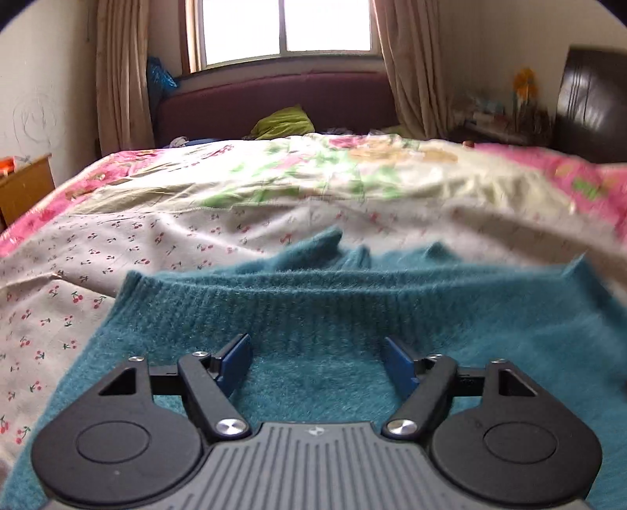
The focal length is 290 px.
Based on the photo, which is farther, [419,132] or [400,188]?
[419,132]

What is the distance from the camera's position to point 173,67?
1550 mm

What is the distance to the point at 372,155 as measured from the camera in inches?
24.09

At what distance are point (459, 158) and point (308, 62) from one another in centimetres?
155.8

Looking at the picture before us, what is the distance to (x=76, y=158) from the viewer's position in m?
1.416

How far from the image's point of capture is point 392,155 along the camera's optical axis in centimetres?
62.0

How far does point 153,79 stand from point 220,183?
183.5 cm

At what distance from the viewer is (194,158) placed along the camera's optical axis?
0.738 meters

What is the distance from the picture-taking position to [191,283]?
0.599 feet

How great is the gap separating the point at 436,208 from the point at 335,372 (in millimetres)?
295

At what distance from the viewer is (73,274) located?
0.764 ft

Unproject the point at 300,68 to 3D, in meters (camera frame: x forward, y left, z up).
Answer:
(1.616, 0.105, 1.365)

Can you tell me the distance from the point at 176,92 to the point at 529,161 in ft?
6.965

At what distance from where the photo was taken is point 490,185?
0.416 meters

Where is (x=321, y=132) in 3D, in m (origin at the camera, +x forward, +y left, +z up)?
(1.601, -0.032, 0.833)

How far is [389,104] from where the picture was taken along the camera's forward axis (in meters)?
1.594

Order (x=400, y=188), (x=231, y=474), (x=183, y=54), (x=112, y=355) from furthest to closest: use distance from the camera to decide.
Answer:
(x=183, y=54), (x=400, y=188), (x=112, y=355), (x=231, y=474)

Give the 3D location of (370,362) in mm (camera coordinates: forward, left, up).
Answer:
(141, -27, -45)

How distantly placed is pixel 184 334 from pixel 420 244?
0.241 metres

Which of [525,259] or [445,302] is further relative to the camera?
[525,259]

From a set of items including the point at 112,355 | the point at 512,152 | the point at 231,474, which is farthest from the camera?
the point at 512,152

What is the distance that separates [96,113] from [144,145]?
575 millimetres

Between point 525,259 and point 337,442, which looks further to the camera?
point 525,259
